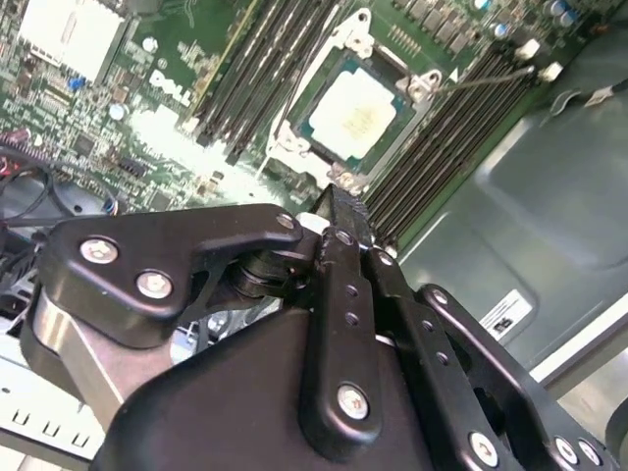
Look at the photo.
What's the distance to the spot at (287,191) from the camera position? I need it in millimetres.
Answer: 269 mm
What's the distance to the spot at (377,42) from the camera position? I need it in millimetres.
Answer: 226 mm
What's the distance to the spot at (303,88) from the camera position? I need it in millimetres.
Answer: 239 mm
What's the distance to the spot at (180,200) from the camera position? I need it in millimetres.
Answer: 269 mm
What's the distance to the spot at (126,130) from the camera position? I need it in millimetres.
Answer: 247 mm
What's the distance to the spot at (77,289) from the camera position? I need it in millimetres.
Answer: 65 mm
